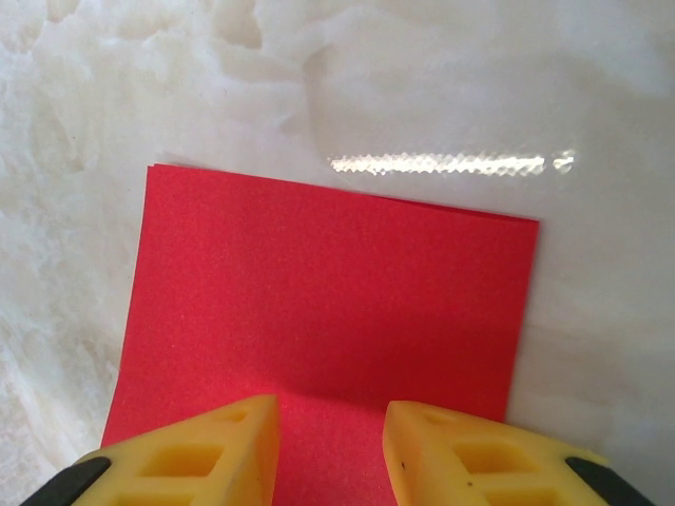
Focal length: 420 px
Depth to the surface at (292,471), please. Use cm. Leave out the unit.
10.6
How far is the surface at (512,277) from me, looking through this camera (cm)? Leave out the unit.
6.9
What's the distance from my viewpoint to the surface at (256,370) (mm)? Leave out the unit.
103
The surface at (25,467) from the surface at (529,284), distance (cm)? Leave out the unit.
33.2
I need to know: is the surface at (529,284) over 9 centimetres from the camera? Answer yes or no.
no
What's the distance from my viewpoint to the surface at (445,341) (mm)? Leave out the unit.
78
